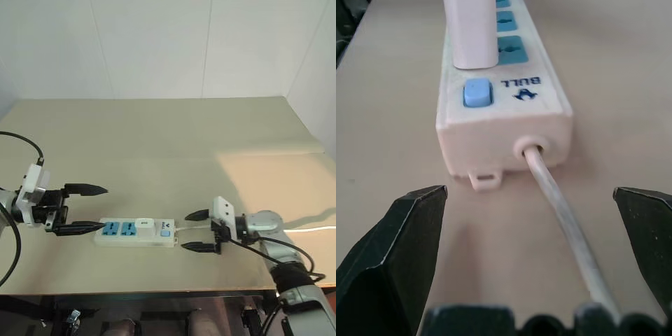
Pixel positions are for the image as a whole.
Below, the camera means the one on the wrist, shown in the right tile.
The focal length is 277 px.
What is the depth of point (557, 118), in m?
0.11
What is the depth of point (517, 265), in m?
0.10
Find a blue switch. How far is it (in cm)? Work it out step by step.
Pixel: (475, 93)
Edge pixels: (463, 93), (492, 92)
Span in the image = sqrt((492 - 463)^2 + (93 - 92)^2) = 29 px
Real span: about 1.2 cm
Depth = focal length * real span / span in the image = 277 * 1.2 / 29 = 11.5 cm
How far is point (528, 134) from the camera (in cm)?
11.6
